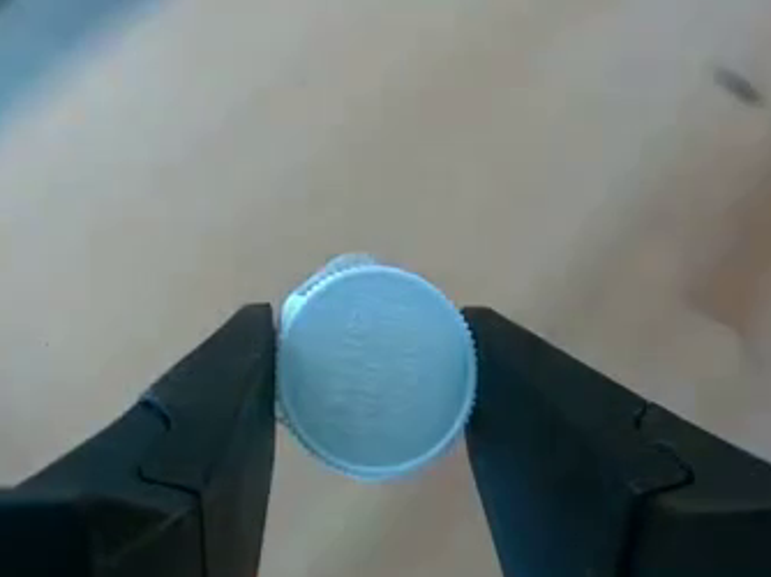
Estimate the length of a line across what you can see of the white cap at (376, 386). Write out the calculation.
Physical size ~ 2.6 cm
Edges: (376, 264), (376, 478)
Apparent size = 478 - 264 = 214 px
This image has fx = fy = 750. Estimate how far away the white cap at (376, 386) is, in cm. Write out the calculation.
Distance from the camera = focal length * physical size / apparent size = 750 * 2.6 / 214 = 9.1 cm
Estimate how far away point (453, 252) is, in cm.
32.8
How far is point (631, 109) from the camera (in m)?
0.42
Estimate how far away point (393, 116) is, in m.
0.33
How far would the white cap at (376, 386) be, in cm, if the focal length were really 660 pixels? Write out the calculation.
Distance from the camera = focal length * physical size / apparent size = 660 * 2.6 / 214 = 8.0 cm
